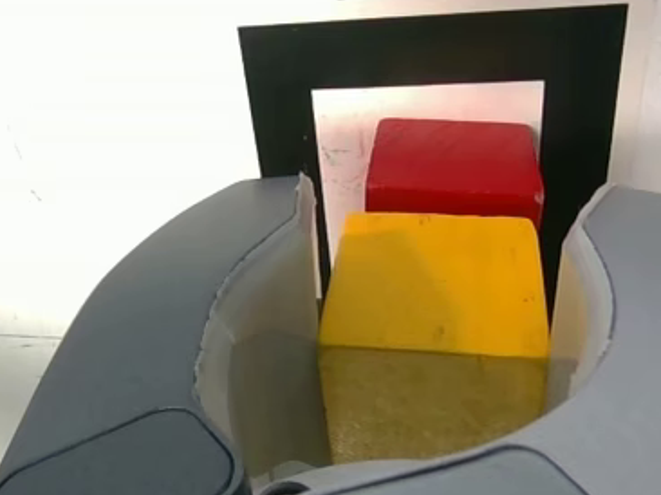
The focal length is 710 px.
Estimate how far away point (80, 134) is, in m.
0.214
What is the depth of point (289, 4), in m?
0.182
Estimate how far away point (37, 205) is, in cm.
23.2
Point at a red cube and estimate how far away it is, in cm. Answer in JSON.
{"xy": [430, 167], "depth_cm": 17.0}
